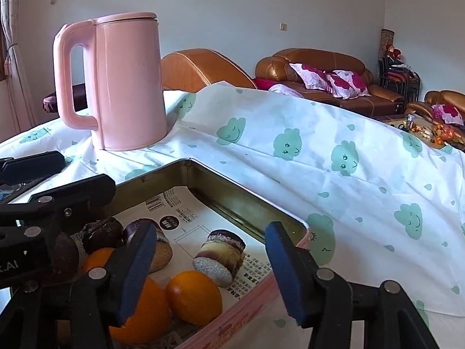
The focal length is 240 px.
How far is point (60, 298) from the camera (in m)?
0.061
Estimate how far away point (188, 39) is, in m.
2.202
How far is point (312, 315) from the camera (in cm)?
5.8
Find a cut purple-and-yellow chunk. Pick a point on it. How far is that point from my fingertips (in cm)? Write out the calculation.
Where the fingertips would meet: pixel (211, 230), depth ≈ 12.9 cm
Cut purple-and-yellow chunk: pixel (220, 257), depth ≈ 15.9 cm
Forward = object depth - fingertip depth = 15.9 - 12.9 = 3.0 cm
Right of the fingertips ≈ 0.7 cm
Down from the fingertips ≈ 2.8 cm
Total distance = √(forward² + right² + down²) = √(3.0² + 0.7² + 2.8²) = 4.2 cm
